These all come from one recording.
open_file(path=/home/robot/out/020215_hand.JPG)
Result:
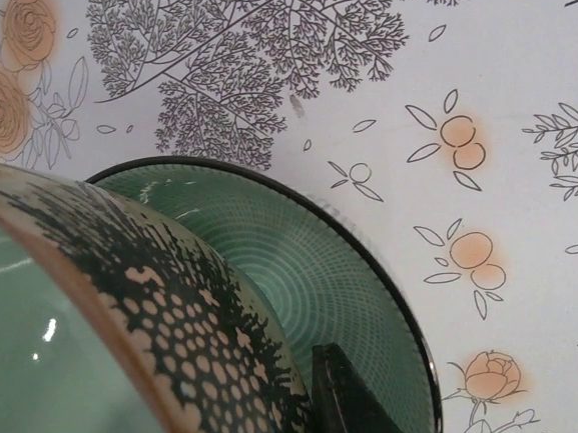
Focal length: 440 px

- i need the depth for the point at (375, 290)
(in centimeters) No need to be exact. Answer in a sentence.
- Its depth is about 15 cm.
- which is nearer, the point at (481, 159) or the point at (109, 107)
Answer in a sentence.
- The closer one is the point at (481, 159).
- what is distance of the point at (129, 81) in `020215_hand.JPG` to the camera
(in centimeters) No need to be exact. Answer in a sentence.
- I'd estimate 16 cm.
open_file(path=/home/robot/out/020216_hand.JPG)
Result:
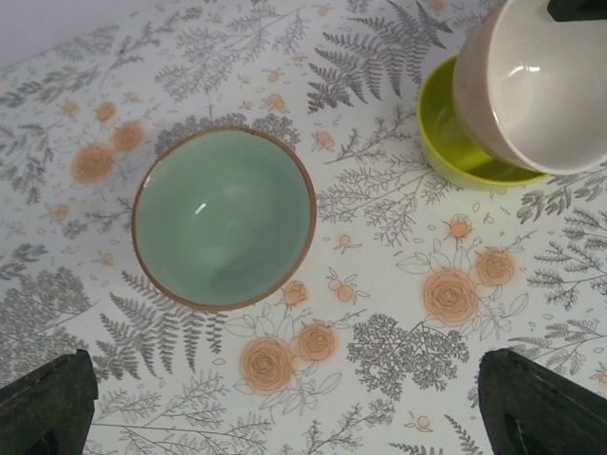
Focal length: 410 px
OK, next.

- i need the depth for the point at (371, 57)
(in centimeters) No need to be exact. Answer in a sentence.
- I'd estimate 38 cm.
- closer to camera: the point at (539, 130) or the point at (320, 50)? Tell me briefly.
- Going with the point at (539, 130).
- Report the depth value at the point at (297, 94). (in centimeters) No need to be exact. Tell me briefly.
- Roughly 37 cm from the viewpoint.
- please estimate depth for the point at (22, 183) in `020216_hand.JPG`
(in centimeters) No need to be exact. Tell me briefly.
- 36 cm.
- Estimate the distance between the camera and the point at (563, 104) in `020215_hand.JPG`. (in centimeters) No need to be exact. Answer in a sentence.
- It's roughly 12 cm from the lens.
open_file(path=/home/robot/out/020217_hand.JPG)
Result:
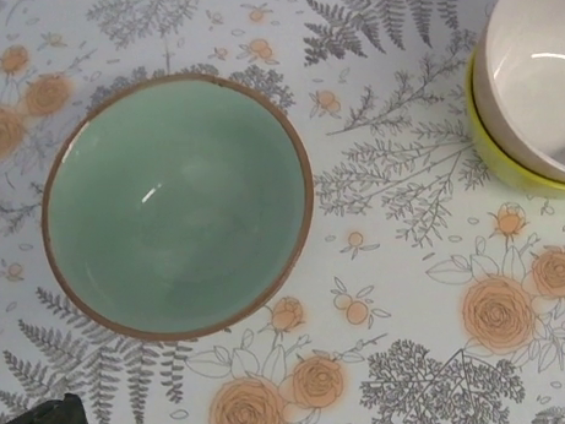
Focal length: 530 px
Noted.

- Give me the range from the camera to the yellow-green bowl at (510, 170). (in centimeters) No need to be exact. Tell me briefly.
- 26 cm.
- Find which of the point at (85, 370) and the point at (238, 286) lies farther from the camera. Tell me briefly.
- the point at (85, 370)
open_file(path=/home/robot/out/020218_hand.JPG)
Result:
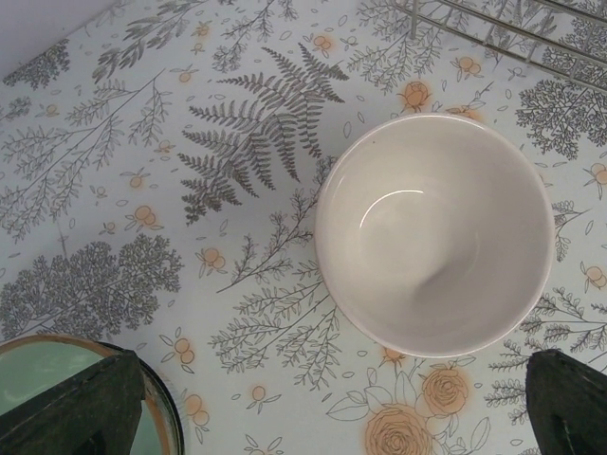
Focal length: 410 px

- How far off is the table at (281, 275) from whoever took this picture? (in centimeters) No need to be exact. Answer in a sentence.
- Its depth is about 27 cm.
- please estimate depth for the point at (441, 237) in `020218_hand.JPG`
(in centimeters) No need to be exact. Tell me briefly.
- Around 24 cm.
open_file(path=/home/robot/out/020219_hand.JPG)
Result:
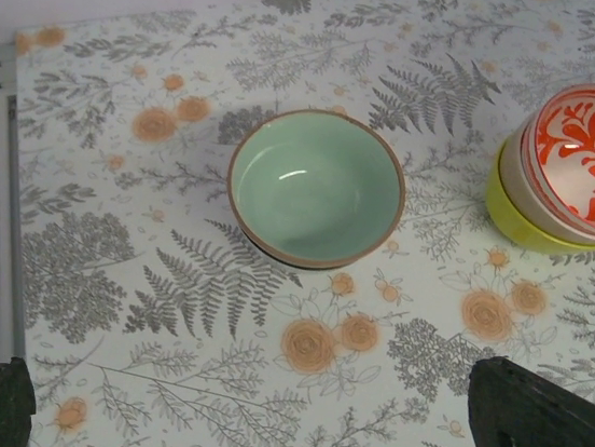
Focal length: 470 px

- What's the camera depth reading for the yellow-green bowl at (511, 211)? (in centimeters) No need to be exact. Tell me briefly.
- Approximately 38 cm.
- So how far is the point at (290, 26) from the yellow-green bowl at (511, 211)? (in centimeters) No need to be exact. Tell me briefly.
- About 29 cm apart.
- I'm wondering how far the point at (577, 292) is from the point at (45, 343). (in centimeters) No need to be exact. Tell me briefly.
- Somewhere around 42 cm.
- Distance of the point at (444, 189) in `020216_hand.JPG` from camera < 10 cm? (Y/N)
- N.
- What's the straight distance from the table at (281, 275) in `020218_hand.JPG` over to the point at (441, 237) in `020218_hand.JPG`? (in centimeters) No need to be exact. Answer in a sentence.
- They're about 10 cm apart.
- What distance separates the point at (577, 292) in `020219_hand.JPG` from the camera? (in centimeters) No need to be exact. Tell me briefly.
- Estimated at 41 cm.
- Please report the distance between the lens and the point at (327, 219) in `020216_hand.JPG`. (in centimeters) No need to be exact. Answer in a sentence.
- Its depth is about 34 cm.
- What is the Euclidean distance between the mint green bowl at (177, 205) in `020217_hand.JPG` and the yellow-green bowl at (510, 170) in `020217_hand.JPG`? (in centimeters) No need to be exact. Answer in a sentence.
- That's roughly 17 cm.
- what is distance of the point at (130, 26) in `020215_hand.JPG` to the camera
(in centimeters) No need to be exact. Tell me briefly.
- Close to 15 cm.
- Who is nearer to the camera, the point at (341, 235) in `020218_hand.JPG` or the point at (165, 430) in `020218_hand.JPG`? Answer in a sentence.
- I'd say the point at (165, 430) in `020218_hand.JPG`.
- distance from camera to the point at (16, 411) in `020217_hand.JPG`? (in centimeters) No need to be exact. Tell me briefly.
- Estimated at 29 cm.
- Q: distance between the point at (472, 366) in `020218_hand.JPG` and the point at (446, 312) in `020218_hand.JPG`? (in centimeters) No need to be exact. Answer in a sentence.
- I get 5 cm.
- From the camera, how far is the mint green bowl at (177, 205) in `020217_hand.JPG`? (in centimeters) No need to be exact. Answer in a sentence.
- Its depth is about 28 cm.
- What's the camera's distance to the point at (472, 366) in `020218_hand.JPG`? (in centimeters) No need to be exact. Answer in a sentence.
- The depth is 24 cm.
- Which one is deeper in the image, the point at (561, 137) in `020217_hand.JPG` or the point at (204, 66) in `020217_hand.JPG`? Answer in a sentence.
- The point at (204, 66) in `020217_hand.JPG` is the more distant one.
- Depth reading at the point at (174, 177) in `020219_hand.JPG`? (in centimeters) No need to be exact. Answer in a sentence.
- I'd say 40 cm.
